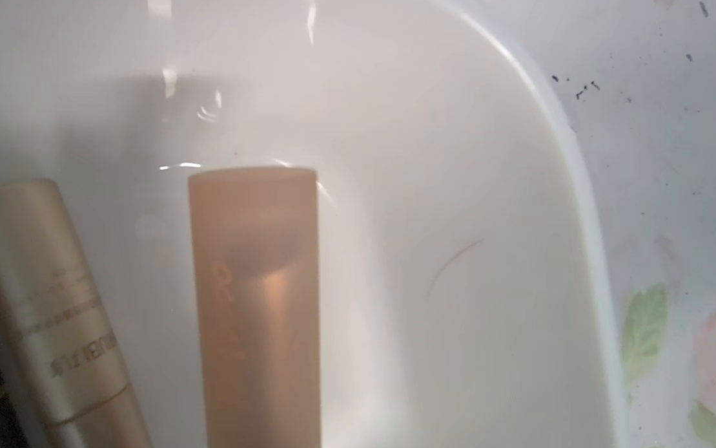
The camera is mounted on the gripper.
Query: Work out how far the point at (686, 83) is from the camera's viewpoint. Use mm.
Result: 267 millimetres
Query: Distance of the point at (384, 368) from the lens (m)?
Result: 0.145 metres
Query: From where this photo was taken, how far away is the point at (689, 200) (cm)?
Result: 26.0 centimetres
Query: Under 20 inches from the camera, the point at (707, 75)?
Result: yes
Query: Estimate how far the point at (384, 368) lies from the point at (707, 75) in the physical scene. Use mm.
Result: 247 millimetres
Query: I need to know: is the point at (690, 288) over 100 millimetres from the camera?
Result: yes
